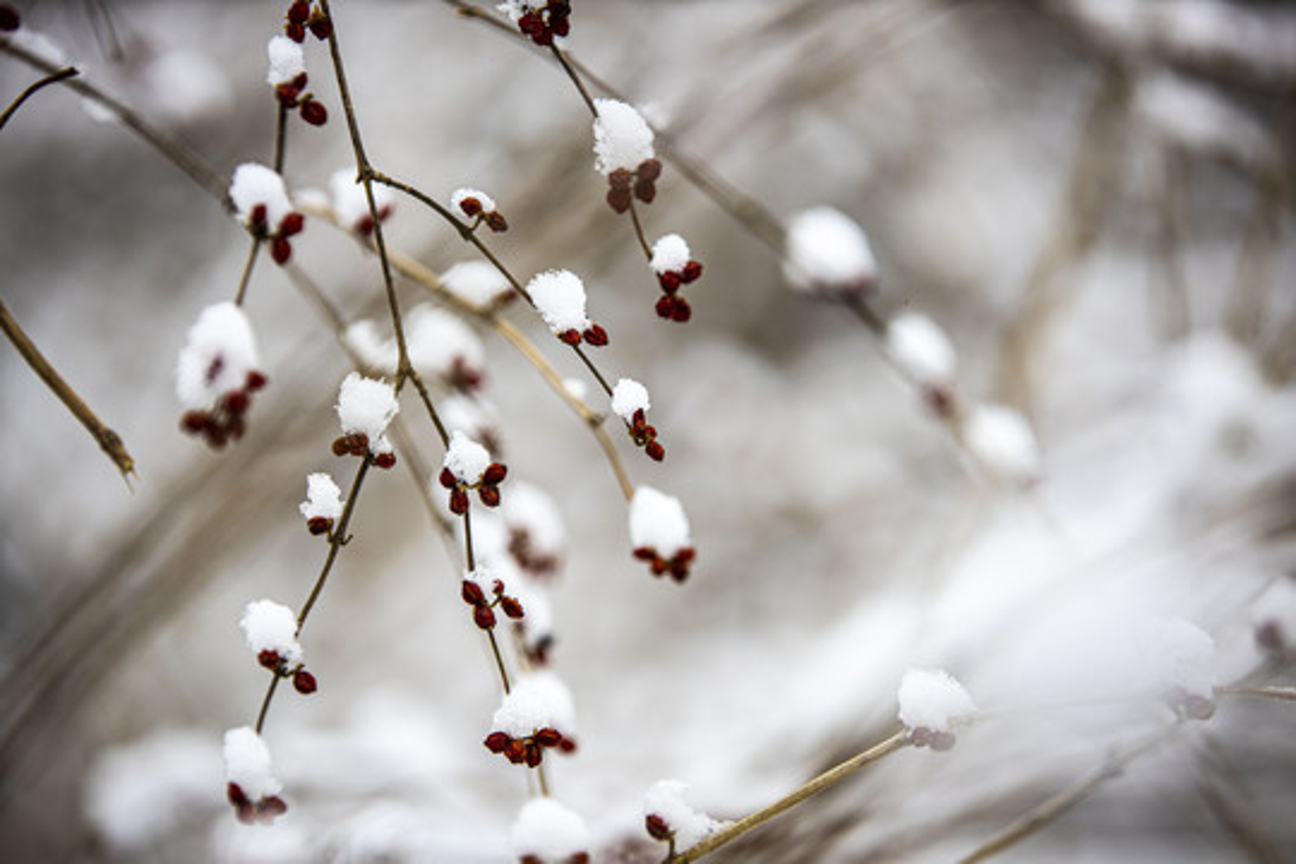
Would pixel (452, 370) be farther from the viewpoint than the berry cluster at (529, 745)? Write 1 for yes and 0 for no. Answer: 1
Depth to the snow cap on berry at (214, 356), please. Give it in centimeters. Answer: Close to 17.4 centimeters.
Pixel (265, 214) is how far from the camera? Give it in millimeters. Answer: That's 170 millimeters.
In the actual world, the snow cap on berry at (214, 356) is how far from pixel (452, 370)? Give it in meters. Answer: I get 0.063 meters.
